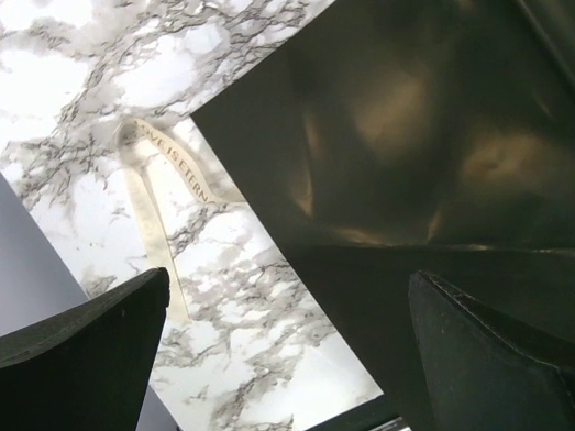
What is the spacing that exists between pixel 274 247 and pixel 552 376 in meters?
0.335

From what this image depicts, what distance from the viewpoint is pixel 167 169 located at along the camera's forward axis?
40.0cm

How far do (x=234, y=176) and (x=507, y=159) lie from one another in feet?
0.694

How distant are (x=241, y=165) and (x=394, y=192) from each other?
0.404 feet

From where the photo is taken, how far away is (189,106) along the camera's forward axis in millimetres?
383

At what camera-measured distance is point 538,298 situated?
1.084 ft

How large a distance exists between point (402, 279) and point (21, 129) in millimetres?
385

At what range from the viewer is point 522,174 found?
320 mm

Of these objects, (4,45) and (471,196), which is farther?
(4,45)

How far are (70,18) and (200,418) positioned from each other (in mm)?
403

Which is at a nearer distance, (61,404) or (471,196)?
(61,404)

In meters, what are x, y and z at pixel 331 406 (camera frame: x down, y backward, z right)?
(0.184, -0.408, 0.042)

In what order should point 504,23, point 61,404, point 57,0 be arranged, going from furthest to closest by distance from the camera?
point 57,0 > point 504,23 > point 61,404

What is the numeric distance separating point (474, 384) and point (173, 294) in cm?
36.6

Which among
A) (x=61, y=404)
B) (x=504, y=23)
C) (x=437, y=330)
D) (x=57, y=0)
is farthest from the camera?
(x=57, y=0)

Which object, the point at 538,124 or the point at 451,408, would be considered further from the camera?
the point at 538,124

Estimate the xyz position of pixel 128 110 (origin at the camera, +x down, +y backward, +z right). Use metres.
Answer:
(-0.095, -0.397, -0.144)

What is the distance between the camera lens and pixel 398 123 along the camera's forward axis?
0.330 metres

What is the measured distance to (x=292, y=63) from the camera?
0.341 m

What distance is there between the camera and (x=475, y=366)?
3.56 inches

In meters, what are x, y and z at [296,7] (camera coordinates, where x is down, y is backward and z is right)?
(-0.167, -0.348, 0.007)

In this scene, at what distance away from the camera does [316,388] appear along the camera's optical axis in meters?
0.408

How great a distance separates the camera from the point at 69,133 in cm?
41.4
